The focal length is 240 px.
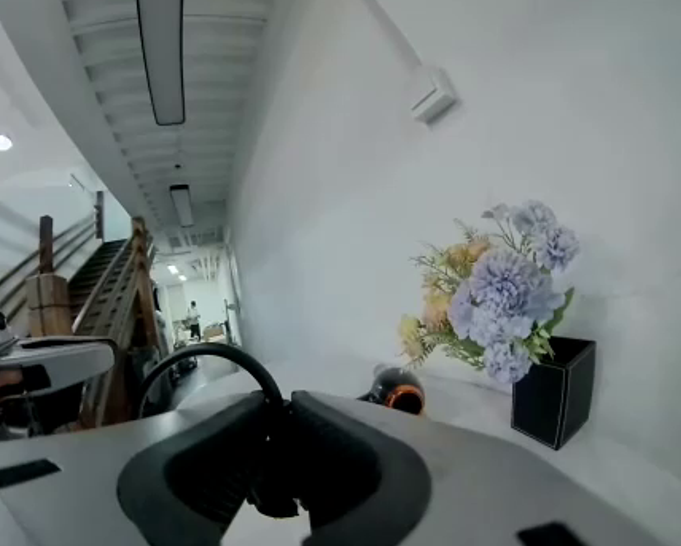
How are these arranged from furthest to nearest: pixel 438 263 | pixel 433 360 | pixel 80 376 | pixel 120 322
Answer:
1. pixel 120 322
2. pixel 433 360
3. pixel 438 263
4. pixel 80 376

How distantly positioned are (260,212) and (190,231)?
8.465 feet

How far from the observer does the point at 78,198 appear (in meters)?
2.649

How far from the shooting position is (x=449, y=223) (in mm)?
494

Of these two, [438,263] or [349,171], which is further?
[349,171]

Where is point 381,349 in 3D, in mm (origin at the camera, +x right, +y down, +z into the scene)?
(131, 236, 750)

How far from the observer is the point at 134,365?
1780mm

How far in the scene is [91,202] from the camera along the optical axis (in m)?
3.122

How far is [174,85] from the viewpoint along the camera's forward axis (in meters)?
0.931

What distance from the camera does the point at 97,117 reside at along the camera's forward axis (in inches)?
40.42

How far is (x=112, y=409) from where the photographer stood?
1214mm

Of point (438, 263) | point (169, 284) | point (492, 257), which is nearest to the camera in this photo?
point (492, 257)

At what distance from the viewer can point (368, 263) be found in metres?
0.753

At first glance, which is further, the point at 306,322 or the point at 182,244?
the point at 182,244

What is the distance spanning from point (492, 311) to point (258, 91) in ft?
5.996

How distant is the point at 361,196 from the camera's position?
724 millimetres

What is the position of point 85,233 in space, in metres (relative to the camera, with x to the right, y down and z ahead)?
(-4.662, -0.774, 2.848)

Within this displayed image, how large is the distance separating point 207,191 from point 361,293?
317.1 cm

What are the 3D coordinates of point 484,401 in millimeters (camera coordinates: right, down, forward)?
(275, 230, 403)

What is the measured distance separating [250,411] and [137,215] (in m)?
3.854

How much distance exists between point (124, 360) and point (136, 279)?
3.811 ft

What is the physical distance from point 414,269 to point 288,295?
101.5 cm

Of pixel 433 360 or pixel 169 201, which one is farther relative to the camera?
pixel 169 201
